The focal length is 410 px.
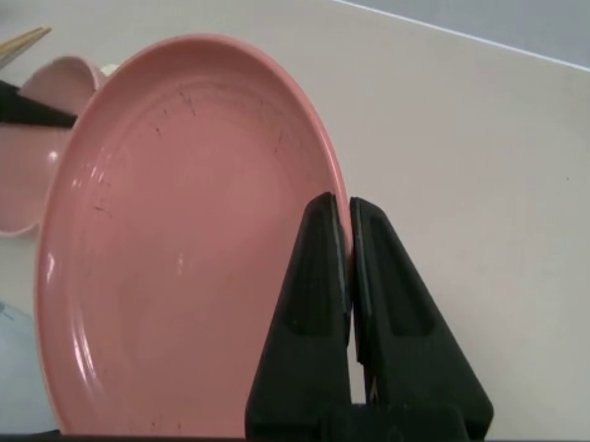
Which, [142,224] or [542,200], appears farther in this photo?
[542,200]

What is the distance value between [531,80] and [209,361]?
0.573 m

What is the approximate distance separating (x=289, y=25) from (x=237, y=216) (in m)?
0.561

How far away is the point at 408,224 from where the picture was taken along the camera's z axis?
0.424 meters

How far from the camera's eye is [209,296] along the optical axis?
173 millimetres

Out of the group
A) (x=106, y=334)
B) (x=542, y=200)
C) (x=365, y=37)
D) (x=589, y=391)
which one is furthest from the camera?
(x=365, y=37)

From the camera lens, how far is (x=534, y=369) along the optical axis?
334 millimetres

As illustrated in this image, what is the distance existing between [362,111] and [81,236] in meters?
0.406

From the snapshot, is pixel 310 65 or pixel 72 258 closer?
pixel 72 258

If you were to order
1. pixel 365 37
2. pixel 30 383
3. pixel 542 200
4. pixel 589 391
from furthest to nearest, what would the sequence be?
1. pixel 30 383
2. pixel 365 37
3. pixel 542 200
4. pixel 589 391

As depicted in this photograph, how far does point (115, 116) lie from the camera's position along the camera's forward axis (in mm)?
203

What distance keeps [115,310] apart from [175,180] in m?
0.069

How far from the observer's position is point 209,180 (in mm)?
181

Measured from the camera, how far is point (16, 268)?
36.8 cm

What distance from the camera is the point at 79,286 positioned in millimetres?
206

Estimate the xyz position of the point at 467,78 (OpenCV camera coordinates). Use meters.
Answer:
(0.237, -0.196, 0.554)

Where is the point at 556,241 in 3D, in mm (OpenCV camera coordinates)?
(275, 22, 418)

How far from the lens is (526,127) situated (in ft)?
1.663

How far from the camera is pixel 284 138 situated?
0.156m

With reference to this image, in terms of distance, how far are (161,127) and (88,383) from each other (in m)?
0.121

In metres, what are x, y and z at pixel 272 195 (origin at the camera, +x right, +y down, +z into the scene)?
(-0.009, -0.010, 0.160)

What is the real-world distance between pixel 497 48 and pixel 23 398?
1277mm
